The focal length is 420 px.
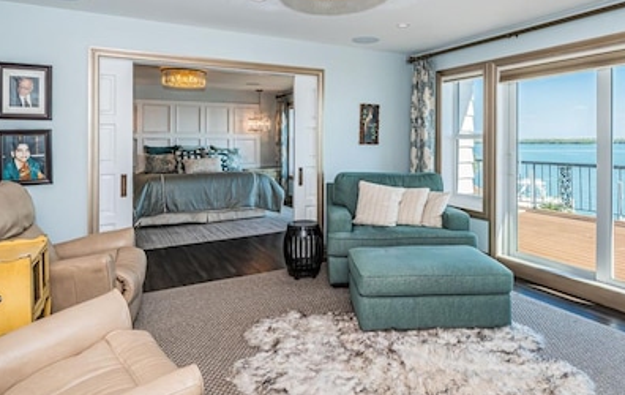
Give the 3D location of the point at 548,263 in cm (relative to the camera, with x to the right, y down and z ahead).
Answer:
(228, 62, 405)

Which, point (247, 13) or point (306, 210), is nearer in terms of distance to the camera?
point (247, 13)

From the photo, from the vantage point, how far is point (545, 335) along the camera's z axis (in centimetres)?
286

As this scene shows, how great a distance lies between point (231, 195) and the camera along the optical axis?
22.4 feet

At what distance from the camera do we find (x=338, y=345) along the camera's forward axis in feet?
8.85

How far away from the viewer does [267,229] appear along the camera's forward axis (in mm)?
6332

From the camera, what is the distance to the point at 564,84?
12.5ft

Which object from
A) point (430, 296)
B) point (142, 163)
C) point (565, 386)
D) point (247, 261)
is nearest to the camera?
point (565, 386)

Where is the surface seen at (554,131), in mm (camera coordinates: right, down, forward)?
(2322, -634, 3923)

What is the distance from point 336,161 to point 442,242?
1.72 meters

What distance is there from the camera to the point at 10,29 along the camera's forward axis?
3.49 m

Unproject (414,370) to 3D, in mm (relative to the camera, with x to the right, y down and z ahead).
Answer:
(570, 952, 2404)

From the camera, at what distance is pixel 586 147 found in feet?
12.1

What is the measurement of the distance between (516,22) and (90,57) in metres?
3.98

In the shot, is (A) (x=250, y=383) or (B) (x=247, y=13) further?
(B) (x=247, y=13)

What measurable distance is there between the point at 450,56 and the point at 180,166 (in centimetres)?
524

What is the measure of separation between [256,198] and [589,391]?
549 centimetres

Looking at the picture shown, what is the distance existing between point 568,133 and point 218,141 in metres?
6.78

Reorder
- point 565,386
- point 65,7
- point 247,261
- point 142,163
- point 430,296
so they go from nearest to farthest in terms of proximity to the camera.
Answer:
point 565,386 → point 430,296 → point 65,7 → point 247,261 → point 142,163

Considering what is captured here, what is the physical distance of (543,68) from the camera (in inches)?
149

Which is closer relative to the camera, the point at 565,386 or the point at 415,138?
the point at 565,386

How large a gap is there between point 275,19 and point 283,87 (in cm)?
472

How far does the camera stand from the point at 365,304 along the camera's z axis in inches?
113
